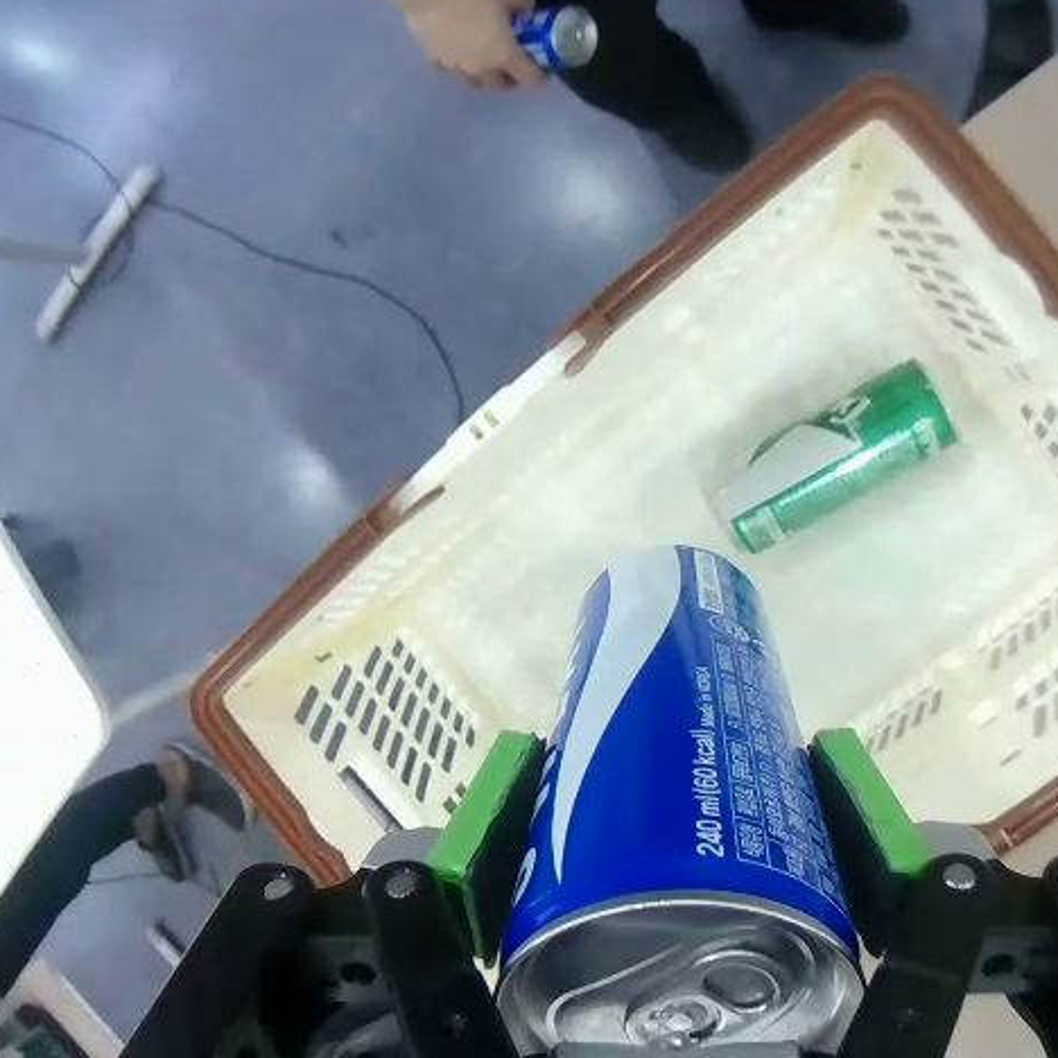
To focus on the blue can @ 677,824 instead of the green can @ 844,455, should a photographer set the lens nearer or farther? Nearer.
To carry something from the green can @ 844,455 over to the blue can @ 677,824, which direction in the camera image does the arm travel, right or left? Left.
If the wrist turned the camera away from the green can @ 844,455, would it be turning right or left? Left.
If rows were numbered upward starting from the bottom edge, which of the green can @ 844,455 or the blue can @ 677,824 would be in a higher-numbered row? The green can.
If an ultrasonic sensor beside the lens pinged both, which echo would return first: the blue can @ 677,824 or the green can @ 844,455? The blue can.
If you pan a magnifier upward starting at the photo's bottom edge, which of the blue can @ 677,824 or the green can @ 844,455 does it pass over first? The blue can.
